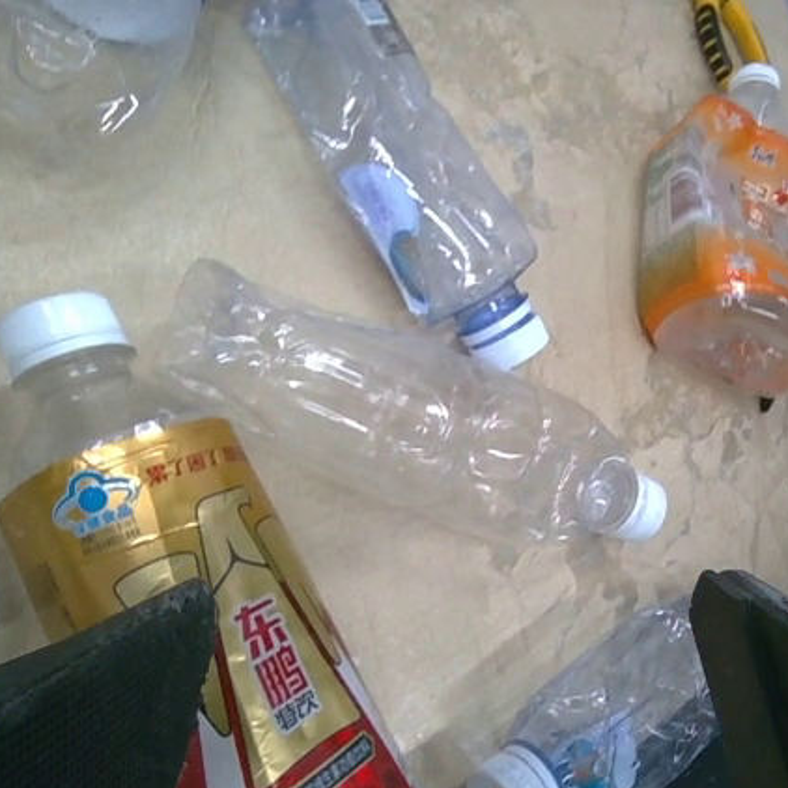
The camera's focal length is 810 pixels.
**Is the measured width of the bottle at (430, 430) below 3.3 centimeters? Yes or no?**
No

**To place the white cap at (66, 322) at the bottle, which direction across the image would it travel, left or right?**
Right

